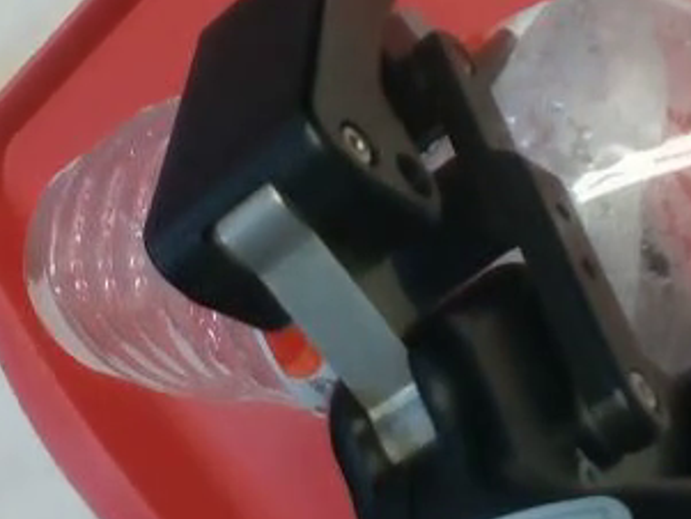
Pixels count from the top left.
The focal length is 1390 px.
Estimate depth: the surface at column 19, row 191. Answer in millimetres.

543

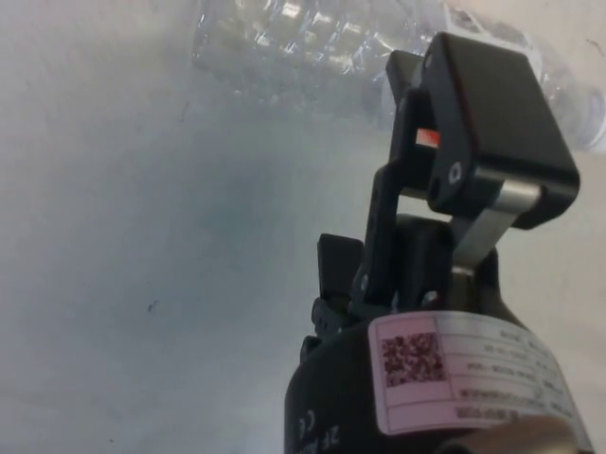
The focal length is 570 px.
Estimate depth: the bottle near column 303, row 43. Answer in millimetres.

245

